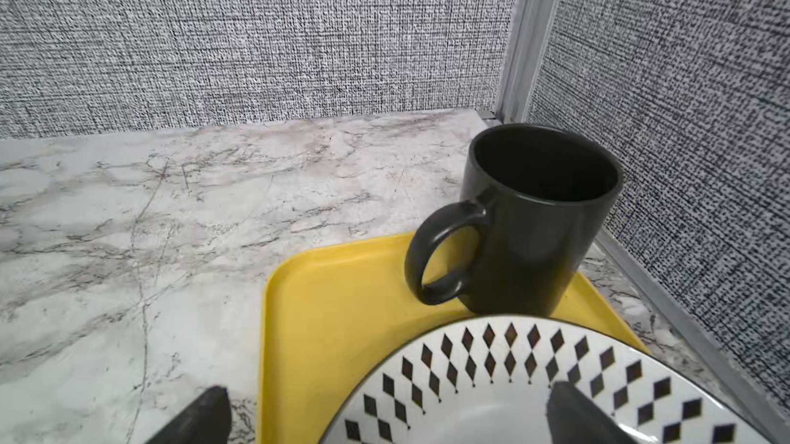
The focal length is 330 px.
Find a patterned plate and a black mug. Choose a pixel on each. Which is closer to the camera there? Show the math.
Patterned plate: at (516, 417), depth: about 16.9 cm
Black mug: at (542, 180), depth: about 23.5 cm
Comparison: 16.9 < 23.5
Closer to the camera: patterned plate
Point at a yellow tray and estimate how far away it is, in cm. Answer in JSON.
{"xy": [341, 310], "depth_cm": 22.3}
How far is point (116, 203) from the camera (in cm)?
31.2
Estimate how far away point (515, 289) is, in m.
0.195
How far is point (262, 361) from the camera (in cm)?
18.3
